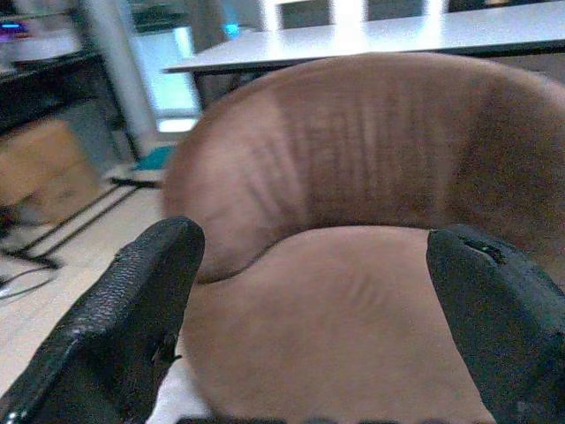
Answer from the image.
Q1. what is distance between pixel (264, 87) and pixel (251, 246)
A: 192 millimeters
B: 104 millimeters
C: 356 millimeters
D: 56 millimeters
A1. C

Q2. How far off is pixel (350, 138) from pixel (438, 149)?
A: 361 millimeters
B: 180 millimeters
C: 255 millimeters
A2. B

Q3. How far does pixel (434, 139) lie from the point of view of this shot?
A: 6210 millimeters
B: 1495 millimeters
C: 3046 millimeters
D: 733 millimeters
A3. D

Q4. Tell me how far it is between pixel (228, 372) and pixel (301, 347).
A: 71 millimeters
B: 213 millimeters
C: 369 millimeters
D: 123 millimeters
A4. D

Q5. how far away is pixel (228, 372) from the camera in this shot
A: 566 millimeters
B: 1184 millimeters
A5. A

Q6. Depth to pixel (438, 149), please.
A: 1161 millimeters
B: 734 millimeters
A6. B

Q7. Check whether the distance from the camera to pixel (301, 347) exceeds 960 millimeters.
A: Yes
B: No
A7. B

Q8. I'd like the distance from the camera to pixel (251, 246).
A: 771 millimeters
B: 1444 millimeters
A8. A

